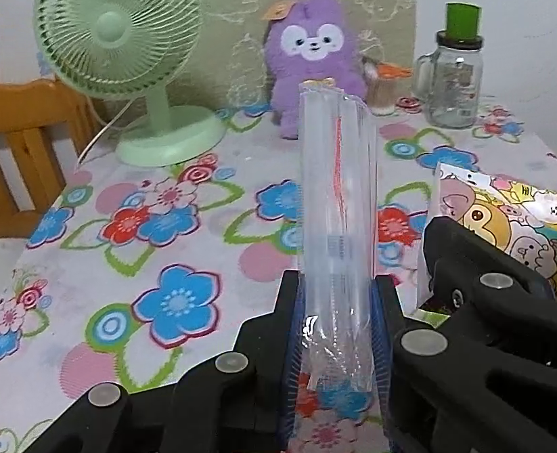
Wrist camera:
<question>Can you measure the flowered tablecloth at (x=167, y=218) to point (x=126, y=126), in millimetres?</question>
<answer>248 mm.</answer>
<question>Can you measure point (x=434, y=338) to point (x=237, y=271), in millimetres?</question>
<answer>337 mm.</answer>
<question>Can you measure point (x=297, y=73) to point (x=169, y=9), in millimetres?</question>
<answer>213 mm.</answer>
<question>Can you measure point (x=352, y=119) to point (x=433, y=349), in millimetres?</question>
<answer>100 mm.</answer>
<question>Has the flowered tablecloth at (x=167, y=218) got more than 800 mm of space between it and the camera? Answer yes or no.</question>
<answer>No.</answer>
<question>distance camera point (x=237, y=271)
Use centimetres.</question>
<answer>39.7 cm.</answer>
